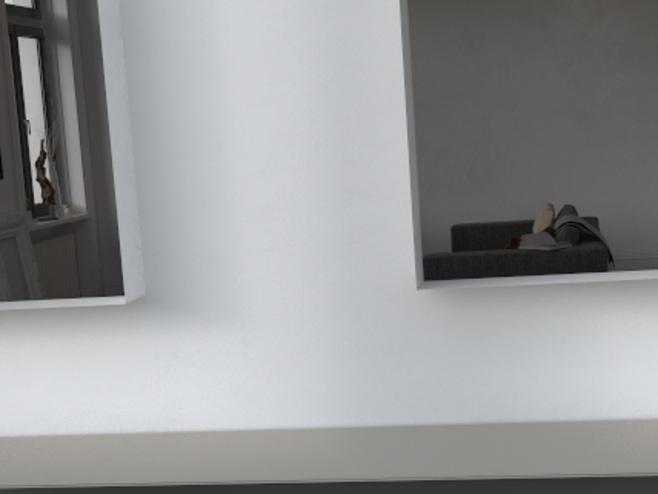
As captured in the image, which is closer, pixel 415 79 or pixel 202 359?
pixel 202 359

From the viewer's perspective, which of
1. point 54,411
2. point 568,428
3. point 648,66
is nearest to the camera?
point 568,428

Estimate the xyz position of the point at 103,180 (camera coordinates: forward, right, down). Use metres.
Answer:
(13.40, -2.21, -0.65)

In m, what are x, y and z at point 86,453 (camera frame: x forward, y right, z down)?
(6.36, -1.14, 0.97)

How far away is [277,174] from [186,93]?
1.79 feet

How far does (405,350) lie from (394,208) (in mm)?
630

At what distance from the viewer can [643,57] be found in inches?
490

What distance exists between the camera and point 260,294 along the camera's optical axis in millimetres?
6144

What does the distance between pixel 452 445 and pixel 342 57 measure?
178 cm

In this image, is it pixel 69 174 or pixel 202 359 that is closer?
pixel 202 359

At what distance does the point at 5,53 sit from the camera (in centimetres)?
1142

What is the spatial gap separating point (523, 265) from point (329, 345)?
11.2 ft

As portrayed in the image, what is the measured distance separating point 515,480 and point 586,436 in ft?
4.96

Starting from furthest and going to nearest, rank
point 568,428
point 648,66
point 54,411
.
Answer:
point 648,66, point 54,411, point 568,428

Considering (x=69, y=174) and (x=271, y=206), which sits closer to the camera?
(x=271, y=206)

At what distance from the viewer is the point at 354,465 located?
6149mm

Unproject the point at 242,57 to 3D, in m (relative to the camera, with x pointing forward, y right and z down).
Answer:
(6.05, -0.38, -0.83)

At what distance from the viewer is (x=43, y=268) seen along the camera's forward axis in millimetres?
12315

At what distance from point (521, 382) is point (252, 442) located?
1.26 metres

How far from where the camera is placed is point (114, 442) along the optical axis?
6.33m

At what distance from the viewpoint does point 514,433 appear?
6.01 meters

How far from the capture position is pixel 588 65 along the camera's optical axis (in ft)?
41.1

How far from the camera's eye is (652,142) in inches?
492
